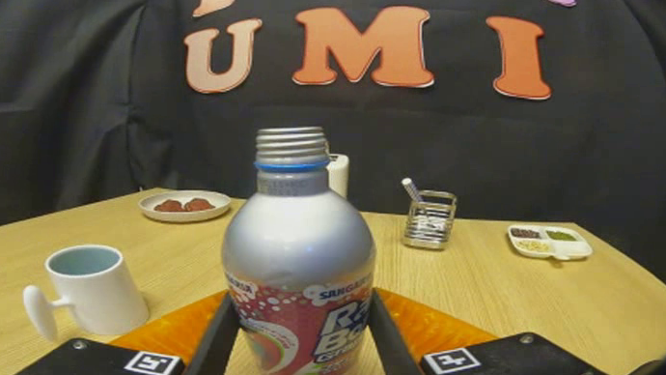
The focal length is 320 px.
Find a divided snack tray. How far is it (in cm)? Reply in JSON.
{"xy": [548, 240], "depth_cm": 48.0}
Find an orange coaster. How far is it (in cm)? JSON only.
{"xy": [169, 332], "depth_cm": 10.2}
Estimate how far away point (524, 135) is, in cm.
64.9
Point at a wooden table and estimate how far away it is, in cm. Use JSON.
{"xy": [516, 297], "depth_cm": 32.5}
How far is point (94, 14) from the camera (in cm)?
75.8
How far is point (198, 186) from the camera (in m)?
1.02
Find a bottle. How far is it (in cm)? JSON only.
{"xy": [299, 274], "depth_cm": 10.3}
